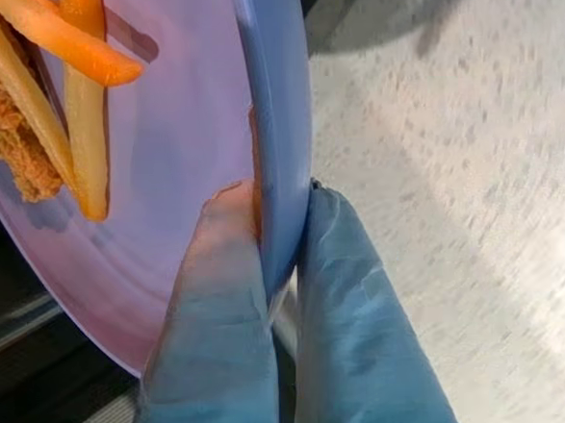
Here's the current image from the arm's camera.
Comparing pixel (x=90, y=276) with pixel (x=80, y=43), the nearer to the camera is pixel (x=80, y=43).
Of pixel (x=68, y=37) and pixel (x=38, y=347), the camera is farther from pixel (x=38, y=347).
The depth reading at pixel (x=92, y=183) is 19.3 centimetres.
